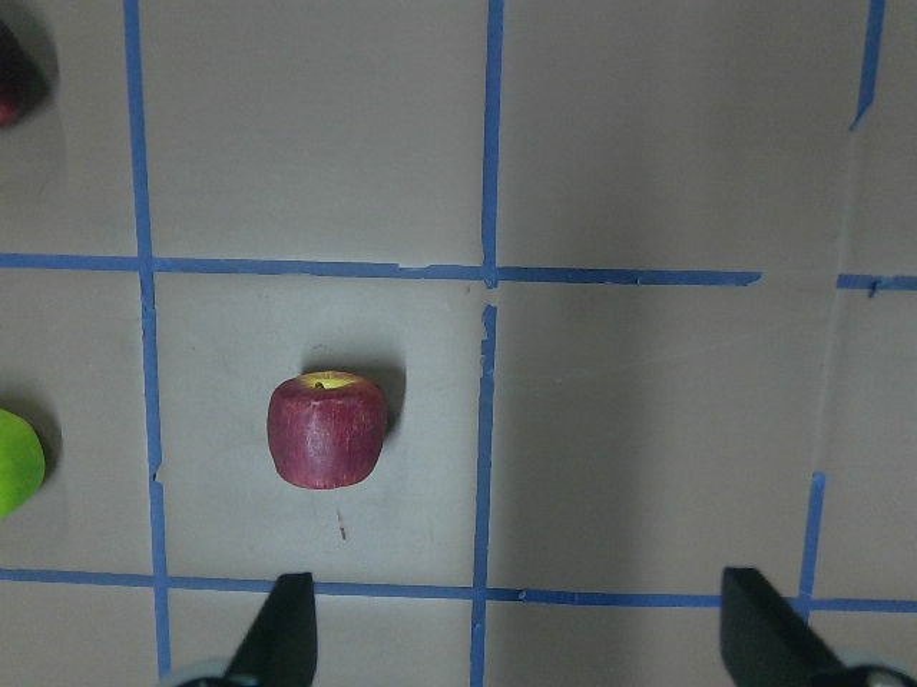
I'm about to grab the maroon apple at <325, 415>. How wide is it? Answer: 0.074 m
